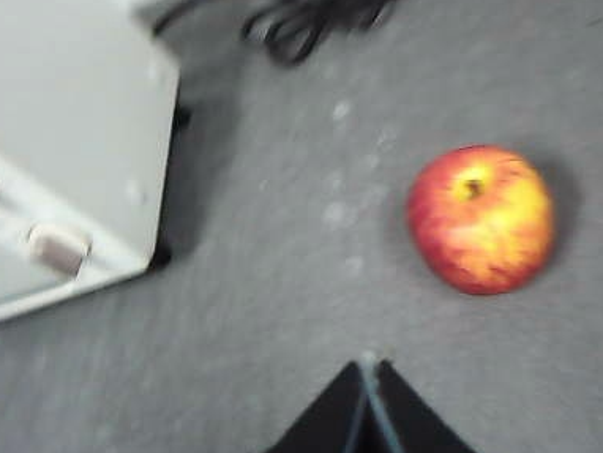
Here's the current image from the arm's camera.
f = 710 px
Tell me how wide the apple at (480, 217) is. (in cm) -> 7.4 cm.
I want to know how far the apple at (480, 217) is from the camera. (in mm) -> 352 mm.
